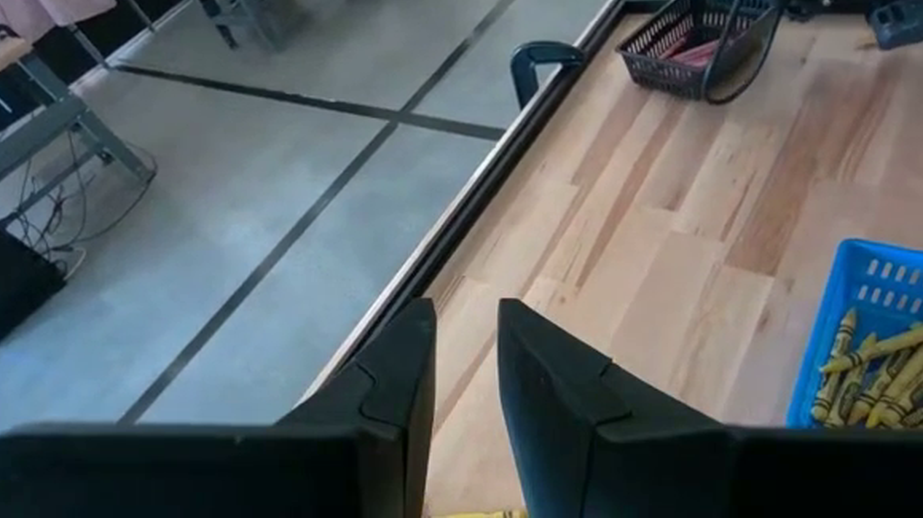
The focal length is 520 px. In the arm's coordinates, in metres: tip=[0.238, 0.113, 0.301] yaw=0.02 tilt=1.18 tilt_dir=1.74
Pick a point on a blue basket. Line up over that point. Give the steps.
Blue basket: pixel (877, 284)
Where the gripper would land: below the image
Offset right in the image ≈ 0.224 m
Offset up in the image ≈ 0.167 m
Image right, in the arm's axes = (cos(yaw), sin(yaw)) = (cos(0.02), sin(0.02)) = (1.000, 0.020)
Image up, in the arm's axes = (-sin(yaw), cos(yaw)) = (-0.020, 1.000)
Move = offset right × image right + offset up × image up = 0.224 × (1.000, 0.020) + 0.167 × (-0.020, 1.000) = (0.221, 0.171) m
Target = tip + move = (0.238, 0.113) + (0.221, 0.171) = (0.459, 0.284) m
Length of the move = √(0.221² + 0.171²) = 0.279 m
Lined up before the move (within 0.02 m)? 0.279 ≥ 0.02, so no
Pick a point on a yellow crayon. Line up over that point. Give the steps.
Yellow crayon: pixel (891, 343)
Where the gripper would land: below the image
Offset right in the image ≈ 0.215 m
Offset up in the image ≈ 0.130 m
Image right, in the arm's axes = (cos(yaw), sin(yaw)) = (cos(0.02), sin(0.02)) = (1.000, 0.020)
Image up, in the arm's axes = (-sin(yaw), cos(yaw)) = (-0.020, 1.000)
Move = offset right × image right + offset up × image up = 0.215 × (1.000, 0.020) + 0.130 × (-0.020, 1.000) = (0.212, 0.134) m
Target = tip + move = (0.238, 0.113) + (0.212, 0.134) = (0.450, 0.247) m
Length of the move = √(0.212² + 0.134²) = 0.251 m
Lined up before the move (within 0.02 m)? 0.251 ≥ 0.02, so no
